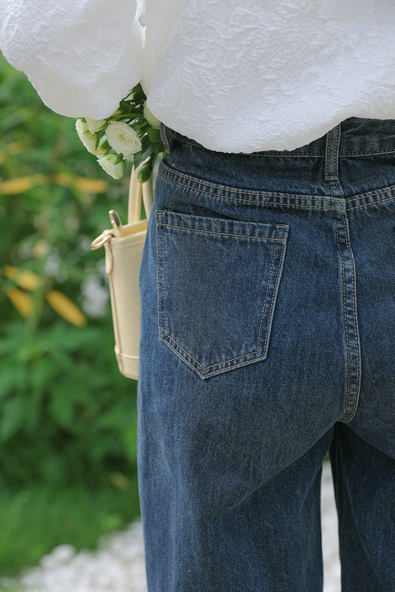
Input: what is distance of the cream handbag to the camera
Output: 105.9 cm
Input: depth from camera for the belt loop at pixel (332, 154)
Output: 81.3 cm
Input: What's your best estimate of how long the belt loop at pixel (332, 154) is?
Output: 5.0 cm
